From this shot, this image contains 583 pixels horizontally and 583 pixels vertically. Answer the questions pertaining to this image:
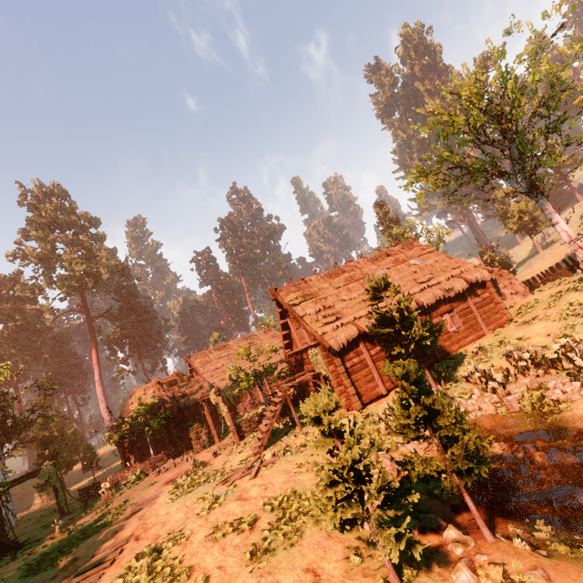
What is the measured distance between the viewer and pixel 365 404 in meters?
15.1

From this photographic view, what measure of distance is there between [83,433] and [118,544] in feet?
208

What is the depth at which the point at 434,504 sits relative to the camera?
7492 mm

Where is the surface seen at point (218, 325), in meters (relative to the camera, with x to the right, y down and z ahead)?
(-18.54, 8.64, 73.69)

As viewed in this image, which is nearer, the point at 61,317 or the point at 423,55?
the point at 423,55

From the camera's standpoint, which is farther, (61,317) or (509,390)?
(61,317)

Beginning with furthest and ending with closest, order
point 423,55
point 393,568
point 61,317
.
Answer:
point 61,317 → point 423,55 → point 393,568

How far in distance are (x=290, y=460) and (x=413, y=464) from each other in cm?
739

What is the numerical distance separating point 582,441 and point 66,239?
69.7m

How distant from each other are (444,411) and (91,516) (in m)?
20.0

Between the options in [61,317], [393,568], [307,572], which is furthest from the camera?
[61,317]

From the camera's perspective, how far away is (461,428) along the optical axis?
5.86 metres

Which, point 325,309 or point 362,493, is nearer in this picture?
point 362,493

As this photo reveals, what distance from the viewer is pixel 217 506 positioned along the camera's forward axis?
10344 mm

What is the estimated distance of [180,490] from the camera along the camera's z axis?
13.5 meters

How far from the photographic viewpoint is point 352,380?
48.3ft

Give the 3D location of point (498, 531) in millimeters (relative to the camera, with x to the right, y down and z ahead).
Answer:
(4318, 5002, 6074)

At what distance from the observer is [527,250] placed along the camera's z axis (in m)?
58.9

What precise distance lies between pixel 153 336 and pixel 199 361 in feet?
110

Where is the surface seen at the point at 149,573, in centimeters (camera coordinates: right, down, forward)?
(-381, 759, 785)

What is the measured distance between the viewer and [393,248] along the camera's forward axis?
22.3 metres

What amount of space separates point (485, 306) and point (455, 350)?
3896 mm

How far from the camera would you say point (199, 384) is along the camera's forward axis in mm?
27641
